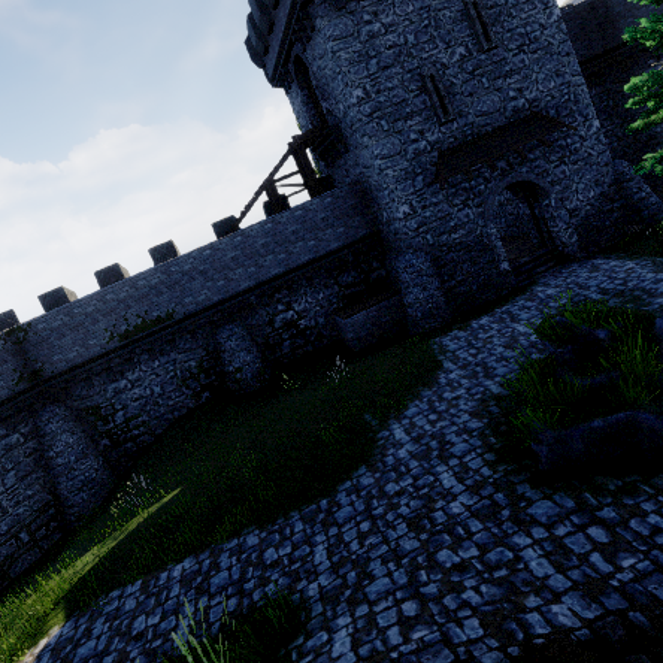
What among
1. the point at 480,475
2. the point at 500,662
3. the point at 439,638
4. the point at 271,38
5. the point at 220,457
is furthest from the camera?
the point at 271,38

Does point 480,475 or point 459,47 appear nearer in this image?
point 480,475

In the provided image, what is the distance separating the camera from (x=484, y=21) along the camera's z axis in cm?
1854

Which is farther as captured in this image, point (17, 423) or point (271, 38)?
point (271, 38)

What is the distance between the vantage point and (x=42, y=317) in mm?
19642

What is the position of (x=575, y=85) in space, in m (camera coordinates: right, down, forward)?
(10.30, -10.52, 20.00)

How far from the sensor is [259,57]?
25.7m

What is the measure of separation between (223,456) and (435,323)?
9.44 meters

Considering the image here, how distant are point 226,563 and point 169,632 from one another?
5.10ft

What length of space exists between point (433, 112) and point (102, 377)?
18238 mm

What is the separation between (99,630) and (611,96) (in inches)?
1140

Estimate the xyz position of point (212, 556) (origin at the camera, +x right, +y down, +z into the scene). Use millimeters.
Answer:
(-2614, 4755, 10796)

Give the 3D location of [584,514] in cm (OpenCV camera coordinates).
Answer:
(364, 258, 765)

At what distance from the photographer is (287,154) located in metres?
21.7

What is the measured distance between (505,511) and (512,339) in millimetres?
8123

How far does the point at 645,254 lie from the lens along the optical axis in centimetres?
1788

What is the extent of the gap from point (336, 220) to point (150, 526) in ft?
47.3

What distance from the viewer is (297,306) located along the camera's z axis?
2256 cm

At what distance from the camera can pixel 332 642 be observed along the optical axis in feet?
22.0

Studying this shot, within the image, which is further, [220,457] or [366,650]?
[220,457]

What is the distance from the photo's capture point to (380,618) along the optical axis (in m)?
6.77

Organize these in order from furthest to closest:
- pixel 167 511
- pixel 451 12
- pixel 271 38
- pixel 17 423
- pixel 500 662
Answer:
pixel 271 38 > pixel 17 423 > pixel 451 12 > pixel 167 511 > pixel 500 662

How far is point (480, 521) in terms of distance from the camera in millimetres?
8260
